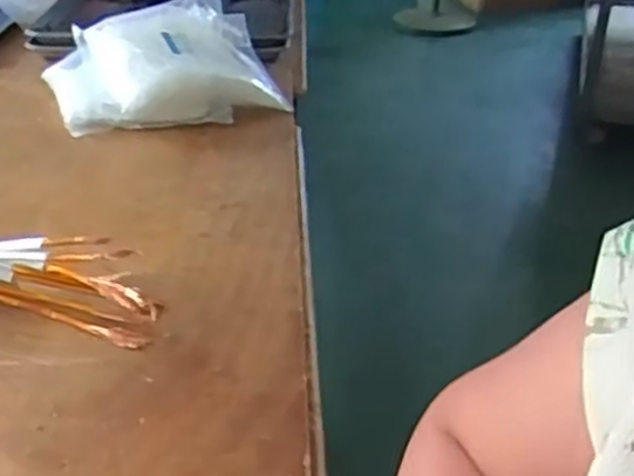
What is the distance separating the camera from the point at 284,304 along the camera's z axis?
2.102 feet

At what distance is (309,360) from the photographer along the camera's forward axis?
61.0cm

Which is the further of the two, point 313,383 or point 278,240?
point 278,240

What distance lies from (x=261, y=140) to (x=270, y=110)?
0.082 metres

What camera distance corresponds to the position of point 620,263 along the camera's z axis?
0.303m

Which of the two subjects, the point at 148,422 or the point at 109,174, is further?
the point at 109,174

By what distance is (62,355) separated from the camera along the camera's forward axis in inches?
22.81

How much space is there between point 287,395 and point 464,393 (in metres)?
0.193

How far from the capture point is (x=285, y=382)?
57.1 cm

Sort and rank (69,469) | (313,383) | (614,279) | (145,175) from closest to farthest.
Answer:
1. (614,279)
2. (69,469)
3. (313,383)
4. (145,175)

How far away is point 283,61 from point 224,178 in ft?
1.348

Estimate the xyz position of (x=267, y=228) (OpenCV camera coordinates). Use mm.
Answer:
(-47, -10, 749)

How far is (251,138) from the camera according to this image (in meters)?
0.935

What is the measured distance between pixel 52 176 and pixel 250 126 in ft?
0.833

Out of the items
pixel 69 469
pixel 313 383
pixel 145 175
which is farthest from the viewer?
pixel 145 175

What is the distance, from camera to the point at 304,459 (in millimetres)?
511

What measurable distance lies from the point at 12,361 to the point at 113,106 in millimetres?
417

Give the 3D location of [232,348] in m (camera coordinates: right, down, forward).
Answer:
(-0.064, 0.083, 0.595)

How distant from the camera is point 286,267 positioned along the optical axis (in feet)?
2.248

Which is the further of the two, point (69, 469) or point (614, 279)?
point (69, 469)

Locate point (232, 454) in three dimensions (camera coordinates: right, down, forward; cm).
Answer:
(-5.4, 13.7, 50.8)

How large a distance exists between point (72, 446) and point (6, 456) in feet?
0.133

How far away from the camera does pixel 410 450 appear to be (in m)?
0.388
